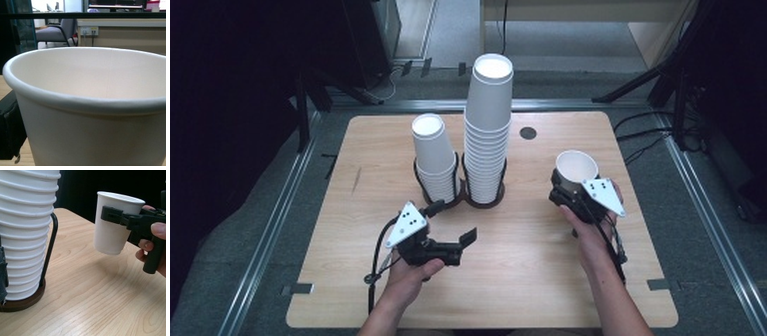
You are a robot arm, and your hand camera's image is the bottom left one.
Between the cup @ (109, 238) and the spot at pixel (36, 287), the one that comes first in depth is the spot at pixel (36, 287).
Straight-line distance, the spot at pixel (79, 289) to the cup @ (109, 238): 0.111 m.
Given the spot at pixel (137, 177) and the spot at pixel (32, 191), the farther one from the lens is the spot at pixel (137, 177).
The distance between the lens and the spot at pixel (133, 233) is 0.306 m.
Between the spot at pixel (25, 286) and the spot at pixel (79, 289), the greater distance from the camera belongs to the spot at pixel (79, 289).
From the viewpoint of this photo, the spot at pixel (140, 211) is 0.312 m away.
